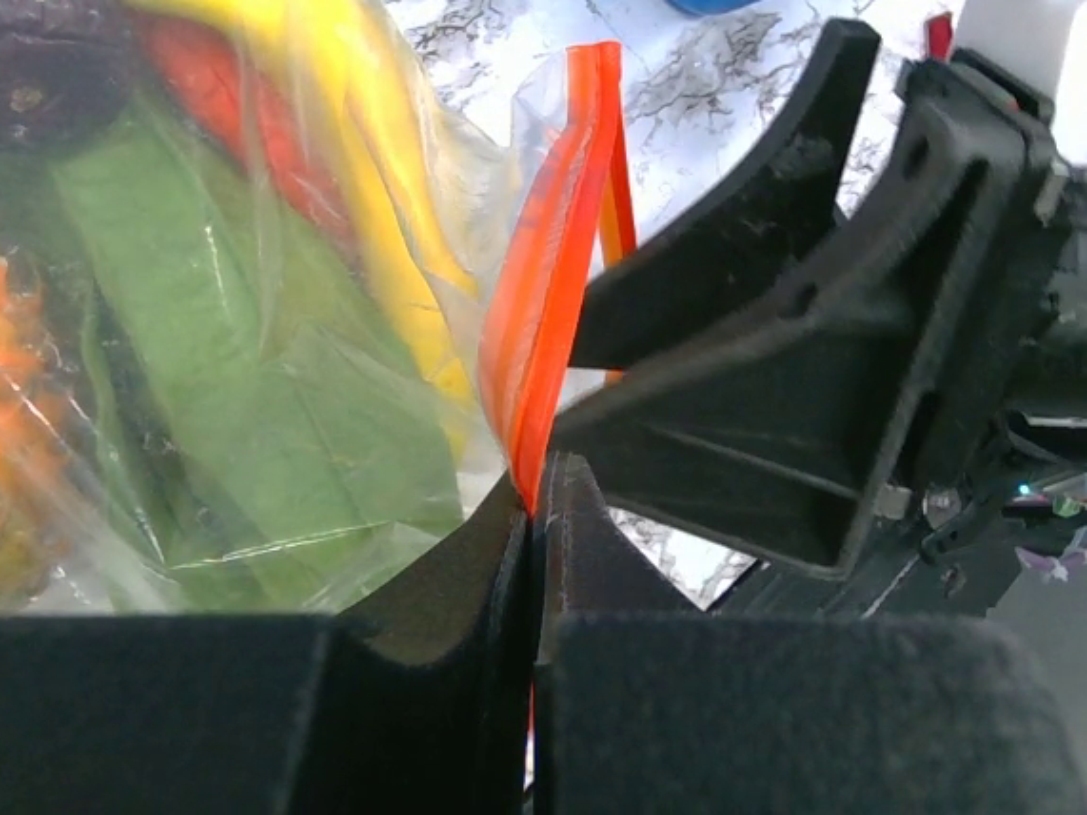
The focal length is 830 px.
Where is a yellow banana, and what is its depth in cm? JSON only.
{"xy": [276, 4], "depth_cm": 20.5}
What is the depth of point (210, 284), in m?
0.214
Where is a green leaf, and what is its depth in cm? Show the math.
Location: (294, 400)
Edges: (198, 140), (335, 590)
Span in the image = sqrt((335 - 198)^2 + (590 - 140)^2) = 470 px
Actual span ≈ 12.6 cm
Distance = focal length * actual span / span in the image = 830 * 12.6 / 470 = 22.3 cm
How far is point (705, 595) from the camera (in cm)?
36.0
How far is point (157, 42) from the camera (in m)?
0.197
